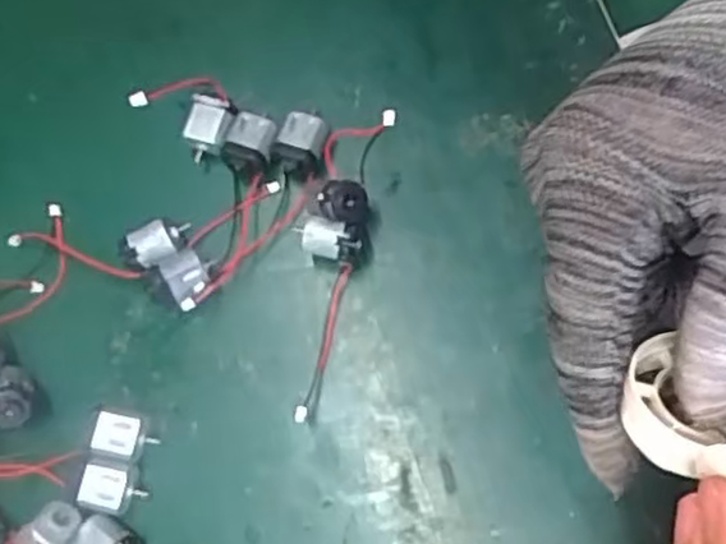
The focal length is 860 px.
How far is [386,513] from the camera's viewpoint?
1.076ft

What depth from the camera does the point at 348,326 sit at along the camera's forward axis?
13.76 inches

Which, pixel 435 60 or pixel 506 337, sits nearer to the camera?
pixel 506 337

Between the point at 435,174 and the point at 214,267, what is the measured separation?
9.8 cm

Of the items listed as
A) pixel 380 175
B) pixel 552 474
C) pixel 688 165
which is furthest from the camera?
pixel 380 175

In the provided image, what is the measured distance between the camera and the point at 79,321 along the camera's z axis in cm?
36.5

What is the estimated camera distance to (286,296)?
0.357 meters

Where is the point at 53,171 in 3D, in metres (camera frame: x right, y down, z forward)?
(-0.134, -0.043, 0.388)

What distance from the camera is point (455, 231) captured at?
352 mm

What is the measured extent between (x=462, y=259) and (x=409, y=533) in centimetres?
11.0

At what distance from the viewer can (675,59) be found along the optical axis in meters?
0.219

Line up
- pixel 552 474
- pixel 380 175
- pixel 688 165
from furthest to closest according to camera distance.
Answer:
pixel 380 175 > pixel 552 474 > pixel 688 165

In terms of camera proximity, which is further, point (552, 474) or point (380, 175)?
point (380, 175)

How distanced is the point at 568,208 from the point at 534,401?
4.99 inches

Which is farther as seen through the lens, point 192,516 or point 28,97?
point 28,97

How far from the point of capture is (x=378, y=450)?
0.335 metres

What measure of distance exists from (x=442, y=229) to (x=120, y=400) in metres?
0.147

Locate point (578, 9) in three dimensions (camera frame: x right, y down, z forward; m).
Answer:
(0.093, -0.113, 0.366)

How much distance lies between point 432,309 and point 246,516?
109mm

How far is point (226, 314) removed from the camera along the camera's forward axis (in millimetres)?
359

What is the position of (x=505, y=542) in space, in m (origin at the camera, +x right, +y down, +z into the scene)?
(0.054, 0.102, 0.320)

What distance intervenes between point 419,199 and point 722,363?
172 mm

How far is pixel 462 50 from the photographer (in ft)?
1.224
